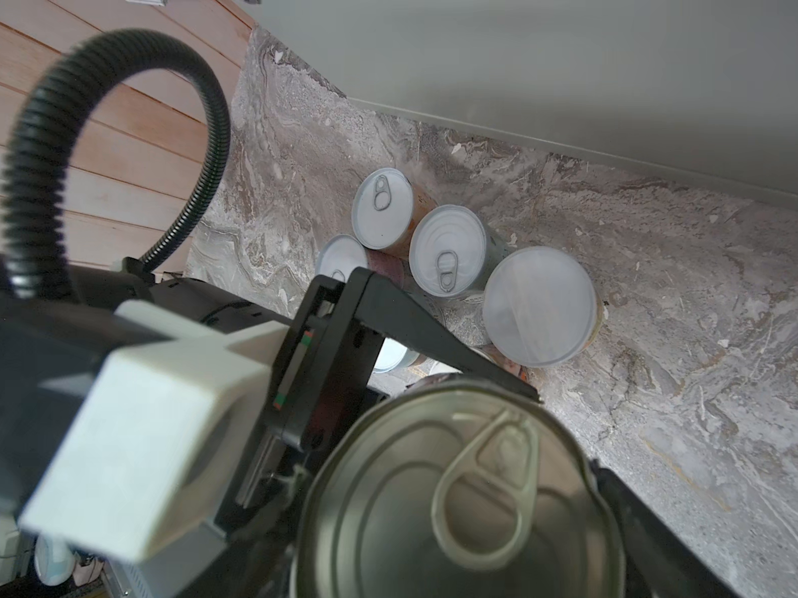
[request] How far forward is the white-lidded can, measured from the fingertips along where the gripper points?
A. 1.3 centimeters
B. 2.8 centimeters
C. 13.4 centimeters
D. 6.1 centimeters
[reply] C
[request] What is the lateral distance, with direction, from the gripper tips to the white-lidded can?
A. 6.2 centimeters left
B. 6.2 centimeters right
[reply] B
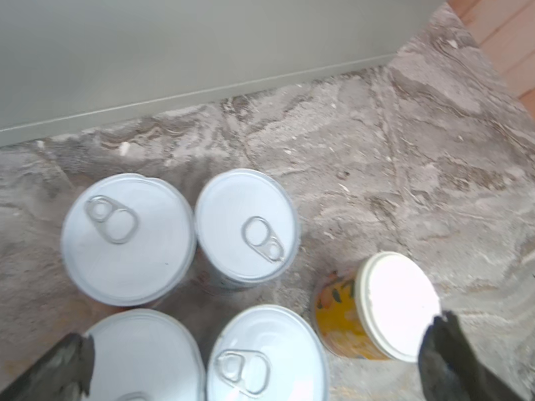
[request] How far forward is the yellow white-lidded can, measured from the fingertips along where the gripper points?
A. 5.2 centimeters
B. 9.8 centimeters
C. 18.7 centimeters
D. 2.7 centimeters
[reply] B
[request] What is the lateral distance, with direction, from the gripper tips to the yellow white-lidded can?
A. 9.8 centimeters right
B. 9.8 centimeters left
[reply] A
